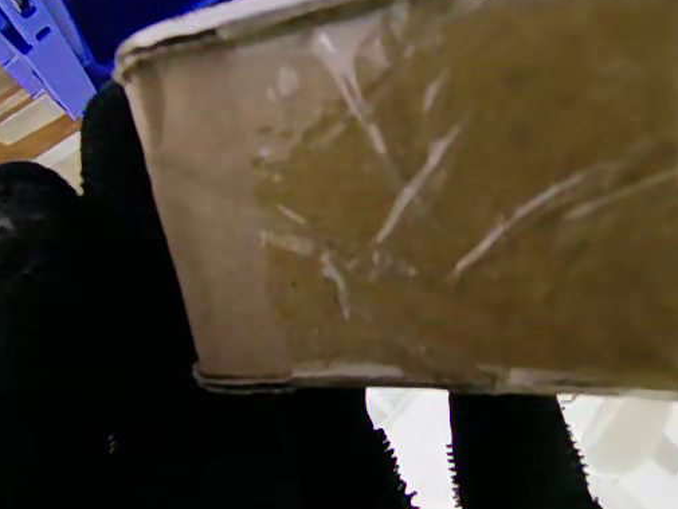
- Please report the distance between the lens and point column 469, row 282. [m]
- Around 0.082 m.
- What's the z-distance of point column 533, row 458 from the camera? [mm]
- Around 122 mm.
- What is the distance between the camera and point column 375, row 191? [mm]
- Around 83 mm.
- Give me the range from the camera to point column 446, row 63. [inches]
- Around 2.9 in.
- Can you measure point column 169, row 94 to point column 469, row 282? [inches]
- Around 1.8 in.
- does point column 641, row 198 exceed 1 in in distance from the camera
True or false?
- True.
